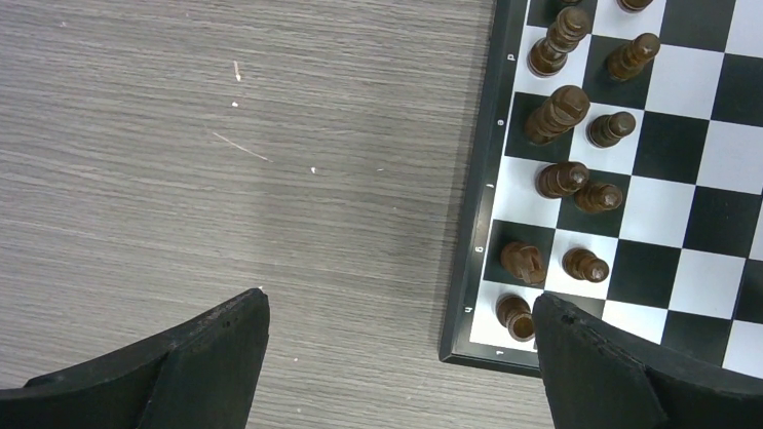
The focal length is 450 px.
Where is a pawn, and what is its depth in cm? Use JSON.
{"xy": [635, 53], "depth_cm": 19.0}
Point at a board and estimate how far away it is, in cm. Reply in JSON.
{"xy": [719, 240], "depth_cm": 21.7}
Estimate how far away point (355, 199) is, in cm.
24.2
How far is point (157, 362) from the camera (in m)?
0.086
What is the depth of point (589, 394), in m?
0.102
